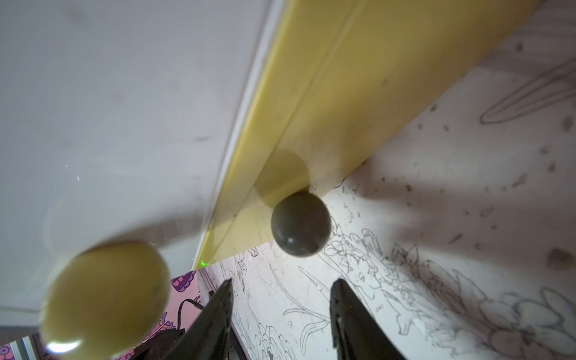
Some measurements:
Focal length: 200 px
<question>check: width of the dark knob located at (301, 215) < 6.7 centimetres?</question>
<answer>yes</answer>
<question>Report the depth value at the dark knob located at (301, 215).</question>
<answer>about 3.6 inches</answer>
